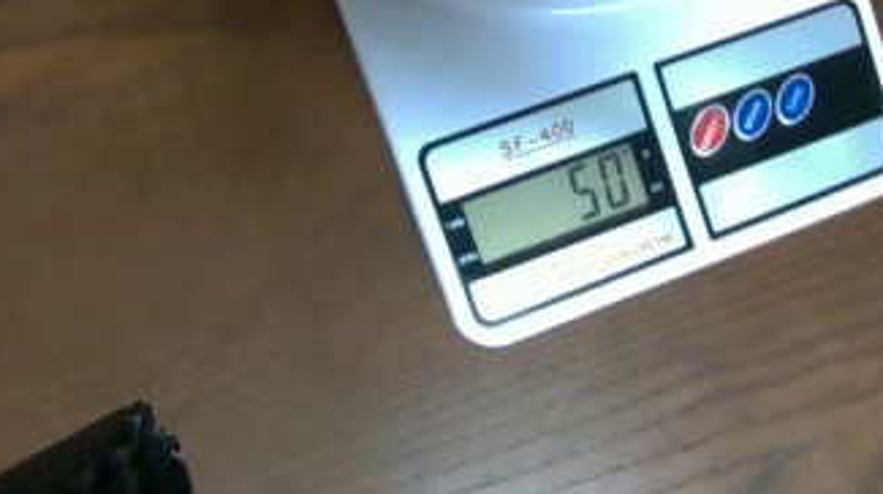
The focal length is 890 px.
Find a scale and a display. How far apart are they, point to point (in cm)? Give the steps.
Scale: at (626, 66), depth ~ 25.8 cm
Display: at (585, 191), depth ~ 25.7 cm
Gap across the image ~ 3.8 cm
Depth gap = 25.8 - 25.7 = 0.1 cm
Straight-line distance = sqrt(gap across the image**2 + depth gap**2) = sqrt(3.8**2 + 0.1**2) = 3.8 cm
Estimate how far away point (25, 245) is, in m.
0.249
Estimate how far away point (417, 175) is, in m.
0.247
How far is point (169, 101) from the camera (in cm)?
25.8
